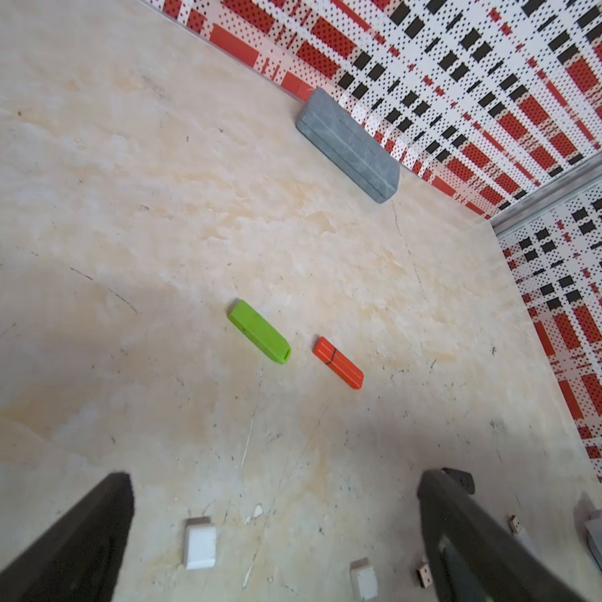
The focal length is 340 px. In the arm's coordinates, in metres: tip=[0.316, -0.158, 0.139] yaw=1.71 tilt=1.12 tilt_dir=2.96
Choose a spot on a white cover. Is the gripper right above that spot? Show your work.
White cover: at (201, 545)
Spot straight below the gripper: (145, 506)
Error right in the picture ≈ 0.033 m
Error up in the picture ≈ -0.018 m
Picture right, in the arm's axes = (cos(yaw), sin(yaw)) = (cos(1.71), sin(1.71)) = (-0.139, 0.990)
Picture up, in the arm's axes = (-sin(yaw), cos(yaw)) = (-0.990, -0.139)
Move = error right × picture right + error up × picture up = 0.033 × (-0.139, 0.990) + (-0.018) × (-0.990, -0.139) = (0.013, 0.035) m
Goal = tip + move = (0.316, -0.158) + (0.013, 0.035) = (0.329, -0.123) m
Length of the move = √(0.013² + 0.035²) = 0.037 m
Lined up (within 0.02 m)? 0.037 ≥ 0.02, so no
